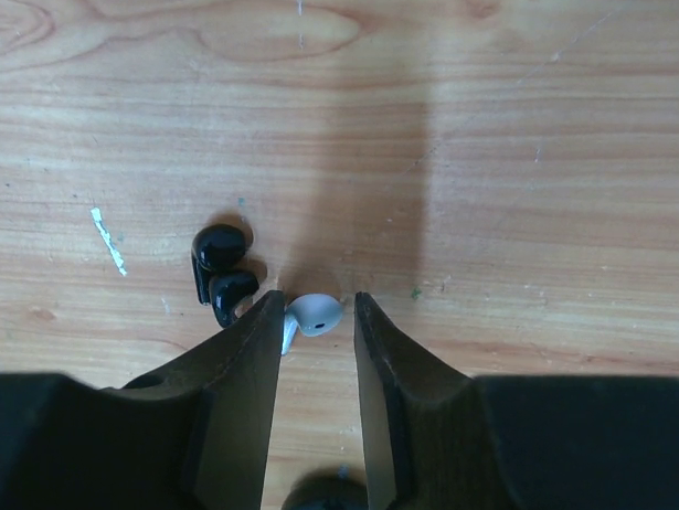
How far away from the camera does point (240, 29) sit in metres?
0.114

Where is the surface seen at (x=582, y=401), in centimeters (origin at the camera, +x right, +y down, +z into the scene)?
(1.9, 1.1, 3.4)

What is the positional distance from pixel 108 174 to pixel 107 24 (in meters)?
0.044

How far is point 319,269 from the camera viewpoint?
0.486ft

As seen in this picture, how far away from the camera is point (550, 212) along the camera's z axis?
0.134 m

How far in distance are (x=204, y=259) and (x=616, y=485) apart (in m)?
0.125

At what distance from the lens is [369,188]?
0.133m

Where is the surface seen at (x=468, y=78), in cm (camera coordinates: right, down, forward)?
(3.6, -4.9, 11.7)

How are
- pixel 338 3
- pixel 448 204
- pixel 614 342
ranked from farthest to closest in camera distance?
pixel 614 342
pixel 448 204
pixel 338 3

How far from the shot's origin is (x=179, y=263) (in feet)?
0.493

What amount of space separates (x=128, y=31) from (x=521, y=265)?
0.138m

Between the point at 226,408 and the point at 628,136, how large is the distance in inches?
5.04

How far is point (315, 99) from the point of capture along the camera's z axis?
122 mm

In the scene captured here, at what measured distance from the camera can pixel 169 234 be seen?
0.145 m

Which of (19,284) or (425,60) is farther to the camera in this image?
(19,284)

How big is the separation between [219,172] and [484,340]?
0.361 feet

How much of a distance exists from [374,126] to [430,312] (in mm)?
69

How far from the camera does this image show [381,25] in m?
0.112

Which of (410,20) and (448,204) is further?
(448,204)

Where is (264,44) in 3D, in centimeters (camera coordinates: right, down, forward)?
(-2.1, -5.8, 11.6)

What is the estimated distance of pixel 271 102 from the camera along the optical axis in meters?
0.123

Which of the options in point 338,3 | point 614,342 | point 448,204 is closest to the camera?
point 338,3
